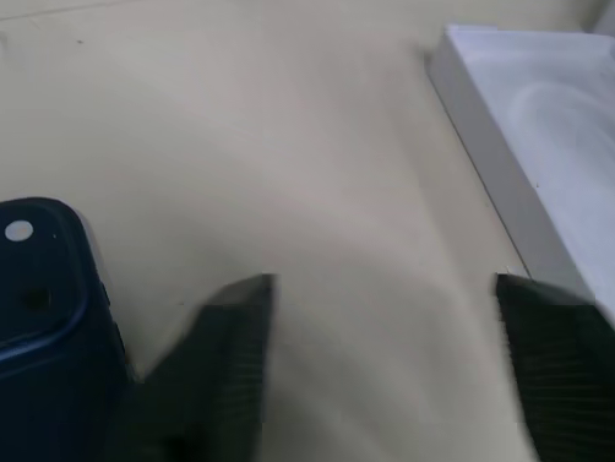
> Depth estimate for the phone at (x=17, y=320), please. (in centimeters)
11.5 cm
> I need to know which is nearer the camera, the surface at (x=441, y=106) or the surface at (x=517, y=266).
The surface at (x=517, y=266)
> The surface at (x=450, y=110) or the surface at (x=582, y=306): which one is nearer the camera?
The surface at (x=582, y=306)
